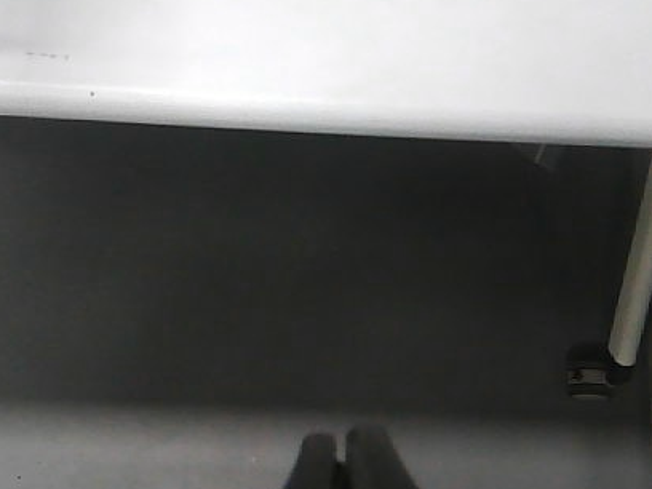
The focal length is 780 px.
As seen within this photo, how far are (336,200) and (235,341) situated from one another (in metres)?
0.26

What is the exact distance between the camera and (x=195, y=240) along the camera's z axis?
1187 millimetres

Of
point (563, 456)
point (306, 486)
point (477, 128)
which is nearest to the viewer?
point (306, 486)

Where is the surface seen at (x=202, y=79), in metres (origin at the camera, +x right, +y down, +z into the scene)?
(-0.062, -0.083, 0.400)

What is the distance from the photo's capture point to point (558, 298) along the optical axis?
1.15m

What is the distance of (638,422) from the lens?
1.08 meters

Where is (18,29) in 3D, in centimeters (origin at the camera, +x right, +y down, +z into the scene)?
(-15.5, -10.8, 40.7)

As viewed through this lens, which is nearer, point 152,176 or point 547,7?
point 547,7

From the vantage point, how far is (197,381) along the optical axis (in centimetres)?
111.8

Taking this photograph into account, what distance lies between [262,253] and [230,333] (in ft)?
0.43

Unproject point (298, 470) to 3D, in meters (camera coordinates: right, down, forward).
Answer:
(-0.003, 0.028, 0.096)

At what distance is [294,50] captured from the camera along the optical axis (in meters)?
0.41

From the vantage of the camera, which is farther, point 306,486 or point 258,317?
point 258,317

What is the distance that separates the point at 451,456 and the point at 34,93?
83.8 cm

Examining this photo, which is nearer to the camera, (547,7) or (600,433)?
(547,7)

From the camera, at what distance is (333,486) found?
93 millimetres

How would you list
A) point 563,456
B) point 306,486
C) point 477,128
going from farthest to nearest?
1. point 563,456
2. point 477,128
3. point 306,486

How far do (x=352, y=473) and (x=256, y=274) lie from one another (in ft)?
3.54

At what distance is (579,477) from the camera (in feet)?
3.50

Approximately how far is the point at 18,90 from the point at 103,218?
81.9cm

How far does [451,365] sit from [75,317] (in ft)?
1.79

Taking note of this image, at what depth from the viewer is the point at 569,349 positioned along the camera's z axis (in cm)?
113.2

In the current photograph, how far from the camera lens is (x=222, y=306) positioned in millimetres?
1154
